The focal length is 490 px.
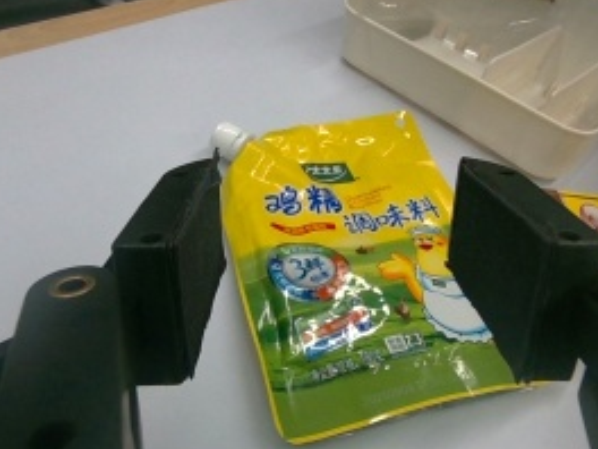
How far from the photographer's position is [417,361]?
0.704 feet

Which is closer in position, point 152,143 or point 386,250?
point 386,250

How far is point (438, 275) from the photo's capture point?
0.824 ft

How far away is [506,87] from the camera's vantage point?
393 mm

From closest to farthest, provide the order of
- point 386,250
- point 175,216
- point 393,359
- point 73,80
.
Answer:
point 175,216 → point 393,359 → point 386,250 → point 73,80

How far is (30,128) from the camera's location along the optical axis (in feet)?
1.03

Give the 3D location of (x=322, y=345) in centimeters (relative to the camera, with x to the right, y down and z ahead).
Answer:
(1.1, 5.4, 21.8)

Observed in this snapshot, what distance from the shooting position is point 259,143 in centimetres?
30.9

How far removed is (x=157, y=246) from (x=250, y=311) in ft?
0.53

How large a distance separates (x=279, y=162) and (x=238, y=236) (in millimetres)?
64

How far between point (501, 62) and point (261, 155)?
0.20 metres

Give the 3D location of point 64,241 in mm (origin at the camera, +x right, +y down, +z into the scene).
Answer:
(-123, 9, 259)

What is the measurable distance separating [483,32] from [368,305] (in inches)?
12.16

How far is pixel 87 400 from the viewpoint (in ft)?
0.18

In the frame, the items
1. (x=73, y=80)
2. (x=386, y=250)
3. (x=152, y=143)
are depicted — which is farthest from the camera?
(x=73, y=80)

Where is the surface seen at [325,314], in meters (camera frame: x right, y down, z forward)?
(0.012, 0.041, 0.228)

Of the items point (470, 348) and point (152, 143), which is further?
point (152, 143)

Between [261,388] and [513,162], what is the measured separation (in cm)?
25.0

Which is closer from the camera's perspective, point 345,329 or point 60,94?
point 345,329

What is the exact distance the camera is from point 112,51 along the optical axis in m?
0.39

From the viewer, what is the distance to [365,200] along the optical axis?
0.987ft

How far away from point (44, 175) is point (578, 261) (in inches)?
11.39

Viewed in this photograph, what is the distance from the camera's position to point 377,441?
21.3cm
